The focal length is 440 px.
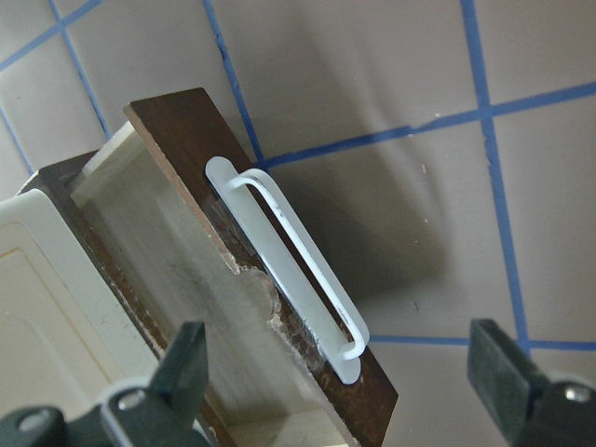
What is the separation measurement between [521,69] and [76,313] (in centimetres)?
38.7

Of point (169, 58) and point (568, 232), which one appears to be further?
point (169, 58)

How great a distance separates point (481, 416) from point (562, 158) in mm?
311

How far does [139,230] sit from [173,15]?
23.3 centimetres

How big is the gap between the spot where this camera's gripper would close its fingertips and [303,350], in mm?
166

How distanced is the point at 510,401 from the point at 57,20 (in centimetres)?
63.6

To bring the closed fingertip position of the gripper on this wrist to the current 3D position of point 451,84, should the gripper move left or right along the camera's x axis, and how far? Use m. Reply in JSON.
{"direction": "right", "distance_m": 0.109}

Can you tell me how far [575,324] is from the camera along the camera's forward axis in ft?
1.313

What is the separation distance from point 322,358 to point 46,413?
9.84 inches

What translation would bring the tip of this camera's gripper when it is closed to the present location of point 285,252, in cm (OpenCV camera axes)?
(-2.7, -1.5, 17.0)

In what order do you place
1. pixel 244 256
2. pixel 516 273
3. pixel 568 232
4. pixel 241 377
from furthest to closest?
pixel 241 377 > pixel 516 273 > pixel 568 232 > pixel 244 256

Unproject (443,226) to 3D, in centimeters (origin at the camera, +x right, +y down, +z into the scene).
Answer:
(13.3, 0.5, 41.8)

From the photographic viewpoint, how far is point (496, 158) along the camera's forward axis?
0.369m

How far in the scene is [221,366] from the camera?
1.543 ft

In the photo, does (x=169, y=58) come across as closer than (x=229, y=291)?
No

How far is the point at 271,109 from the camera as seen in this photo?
1.485 feet

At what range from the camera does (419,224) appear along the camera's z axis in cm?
42.9

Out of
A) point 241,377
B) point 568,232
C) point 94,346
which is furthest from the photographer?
point 241,377

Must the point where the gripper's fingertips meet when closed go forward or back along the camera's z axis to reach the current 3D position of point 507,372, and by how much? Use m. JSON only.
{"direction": "back", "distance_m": 0.043}

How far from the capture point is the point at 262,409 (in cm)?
47.3

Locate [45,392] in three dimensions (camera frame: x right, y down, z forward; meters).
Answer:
(-0.179, 0.117, 0.298)

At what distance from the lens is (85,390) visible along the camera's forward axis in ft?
1.037

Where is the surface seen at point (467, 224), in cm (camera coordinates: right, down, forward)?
(15.1, 0.3, 40.6)

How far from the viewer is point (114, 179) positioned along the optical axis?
1.257 feet

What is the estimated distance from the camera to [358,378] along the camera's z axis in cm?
34.6

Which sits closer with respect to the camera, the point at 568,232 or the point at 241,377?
the point at 568,232

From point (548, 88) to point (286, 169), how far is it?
255mm
